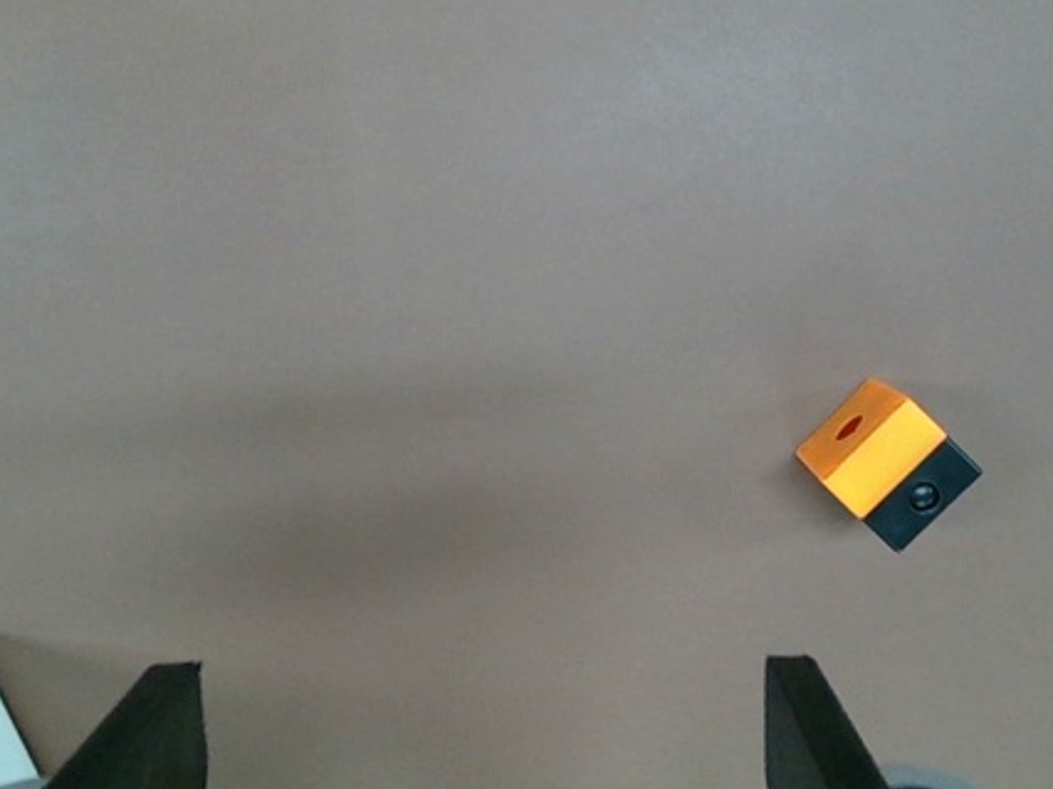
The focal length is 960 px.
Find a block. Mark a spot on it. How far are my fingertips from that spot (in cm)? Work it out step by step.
Where the fingertips would meet: at (484, 676), depth: about 16.4 cm
Block: at (883, 458), depth: about 56.5 cm
Ahead = object depth - fingertip depth = 56.5 - 16.4 = 40.1 cm
Right of the fingertips: about 21.0 cm
Down from the fingertips: about 1.8 cm
Distance = sqrt(ahead^2 + right^2 + down^2) = sqrt(40.1^2 + 21.0^2 + 1.8^2) = 45.3 cm
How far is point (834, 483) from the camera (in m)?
0.570
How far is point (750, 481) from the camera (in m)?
0.645
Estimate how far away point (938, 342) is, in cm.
63.1
